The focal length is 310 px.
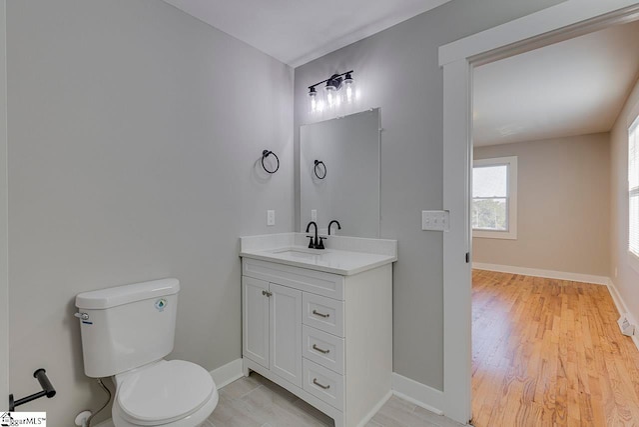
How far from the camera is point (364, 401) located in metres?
1.73

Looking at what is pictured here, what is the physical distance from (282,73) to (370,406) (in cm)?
243

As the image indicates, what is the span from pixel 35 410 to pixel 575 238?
642 centimetres

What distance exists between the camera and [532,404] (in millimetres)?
1880

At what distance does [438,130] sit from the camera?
1794 mm

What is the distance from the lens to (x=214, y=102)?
2041mm

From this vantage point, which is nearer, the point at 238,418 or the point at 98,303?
the point at 98,303

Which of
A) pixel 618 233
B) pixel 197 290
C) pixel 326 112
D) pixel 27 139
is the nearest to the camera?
pixel 27 139

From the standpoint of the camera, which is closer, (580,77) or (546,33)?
(546,33)

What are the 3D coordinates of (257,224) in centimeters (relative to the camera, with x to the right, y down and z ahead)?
(-47, 8, 232)

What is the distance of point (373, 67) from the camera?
6.86ft

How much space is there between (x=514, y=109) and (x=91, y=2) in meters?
4.05

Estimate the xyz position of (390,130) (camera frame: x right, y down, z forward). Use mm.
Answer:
(467, -542, 2016)

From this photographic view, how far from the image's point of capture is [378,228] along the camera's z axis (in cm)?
208

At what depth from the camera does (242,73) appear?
7.23 feet

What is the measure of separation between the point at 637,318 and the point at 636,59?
2.24m

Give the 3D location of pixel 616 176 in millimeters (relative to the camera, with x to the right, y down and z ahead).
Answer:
(3901, -485, 4047)

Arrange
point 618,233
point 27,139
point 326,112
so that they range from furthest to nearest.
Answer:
point 618,233 > point 326,112 > point 27,139

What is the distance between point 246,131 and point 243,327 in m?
1.41

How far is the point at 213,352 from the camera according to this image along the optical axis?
80.6 inches

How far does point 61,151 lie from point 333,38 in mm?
1763

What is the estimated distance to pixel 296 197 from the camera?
2.60m

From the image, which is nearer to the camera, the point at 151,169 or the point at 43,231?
the point at 43,231
